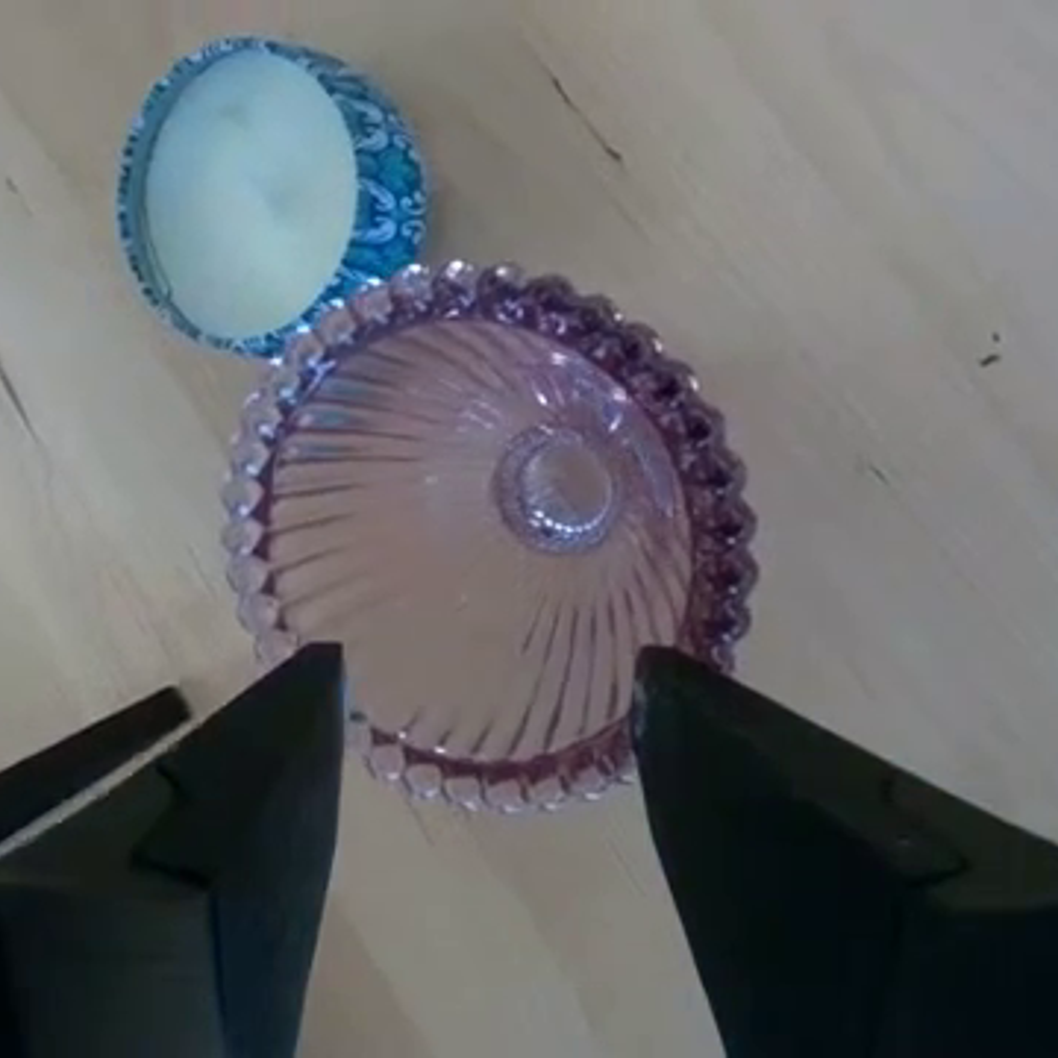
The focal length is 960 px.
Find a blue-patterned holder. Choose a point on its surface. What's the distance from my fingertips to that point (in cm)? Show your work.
Where the fingertips would meet: pixel (502, 689), depth ≈ 10.9 cm
Blue-patterned holder: pixel (392, 177), depth ≈ 18.1 cm
Forward = object depth - fingertip depth = 18.1 - 10.9 = 7.2 cm
Right of the fingertips ≈ -1.4 cm
Down from the fingertips ≈ -8.5 cm
Distance = √(forward² + right² + down²) = √(7.2² + (-1.4)² + (-8.5)²) = 11.2 cm
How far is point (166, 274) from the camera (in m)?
0.201
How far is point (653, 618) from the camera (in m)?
0.122
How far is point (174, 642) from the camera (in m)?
0.259
